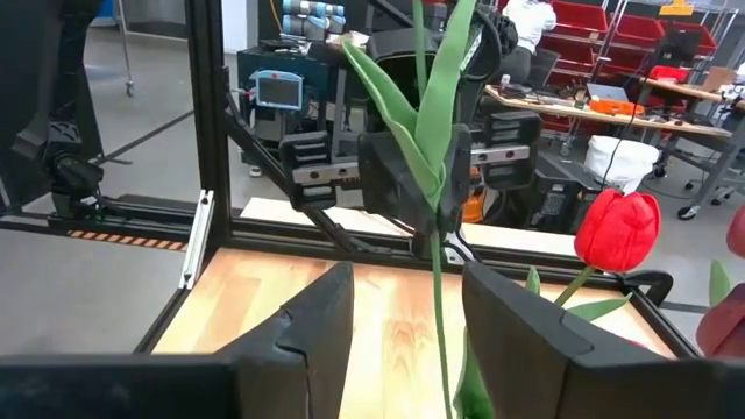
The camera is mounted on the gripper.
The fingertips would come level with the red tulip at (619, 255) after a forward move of 89 millimetres.
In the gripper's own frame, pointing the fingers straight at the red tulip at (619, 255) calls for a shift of 125 millimetres right and 40 millimetres down.
